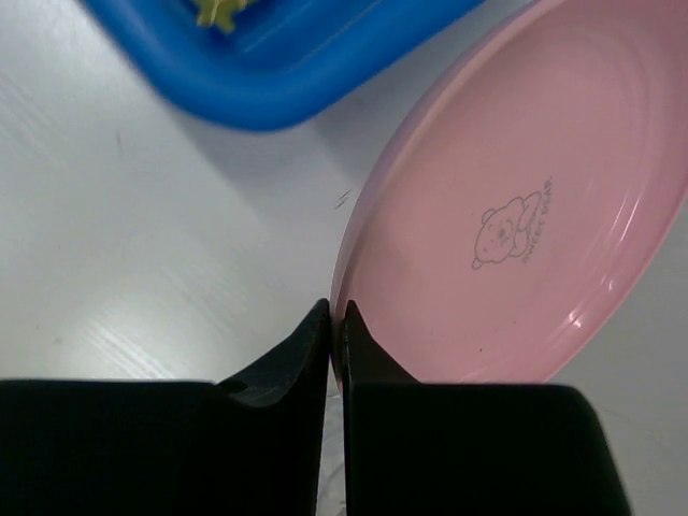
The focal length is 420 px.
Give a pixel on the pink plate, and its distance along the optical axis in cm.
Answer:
(505, 215), 17.3 cm

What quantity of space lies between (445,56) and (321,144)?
0.13m

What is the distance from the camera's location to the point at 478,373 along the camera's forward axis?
21.6 centimetres

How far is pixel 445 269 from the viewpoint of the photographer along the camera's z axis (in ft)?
0.56

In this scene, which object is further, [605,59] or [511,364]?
[511,364]

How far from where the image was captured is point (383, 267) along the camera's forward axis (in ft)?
0.50

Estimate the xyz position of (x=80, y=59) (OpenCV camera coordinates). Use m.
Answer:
(-0.170, -0.121, 0.258)

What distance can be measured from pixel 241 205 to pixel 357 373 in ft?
0.83

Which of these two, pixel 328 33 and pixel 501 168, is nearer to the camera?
pixel 501 168

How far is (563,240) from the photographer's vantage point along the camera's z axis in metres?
0.20

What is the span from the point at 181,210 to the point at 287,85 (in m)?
0.16

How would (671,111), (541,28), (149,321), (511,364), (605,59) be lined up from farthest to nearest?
1. (149,321)
2. (511,364)
3. (671,111)
4. (605,59)
5. (541,28)

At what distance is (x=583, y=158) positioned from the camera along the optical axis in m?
0.18

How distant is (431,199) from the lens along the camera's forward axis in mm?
147

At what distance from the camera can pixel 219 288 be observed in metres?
0.32

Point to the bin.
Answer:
[270, 75]

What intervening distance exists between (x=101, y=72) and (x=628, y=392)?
0.48m

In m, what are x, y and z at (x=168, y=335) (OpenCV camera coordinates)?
(-0.140, 0.061, 0.317)

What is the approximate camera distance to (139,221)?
11.49 inches
